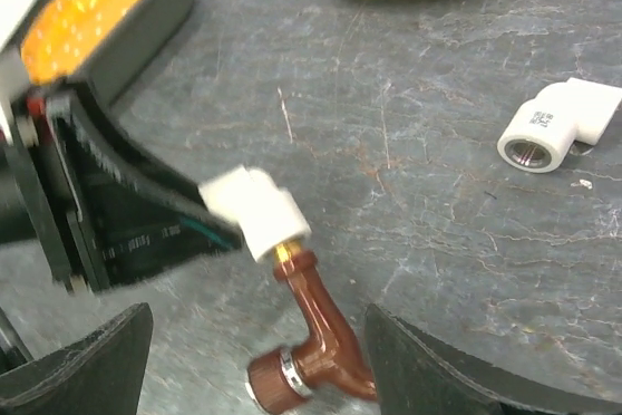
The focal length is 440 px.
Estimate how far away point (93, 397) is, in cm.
9.9
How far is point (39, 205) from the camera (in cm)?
20.2
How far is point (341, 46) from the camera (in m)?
0.391
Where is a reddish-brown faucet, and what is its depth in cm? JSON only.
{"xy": [283, 376], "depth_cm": 24.2}
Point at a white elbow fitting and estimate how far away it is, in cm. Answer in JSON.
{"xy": [571, 111], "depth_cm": 25.4}
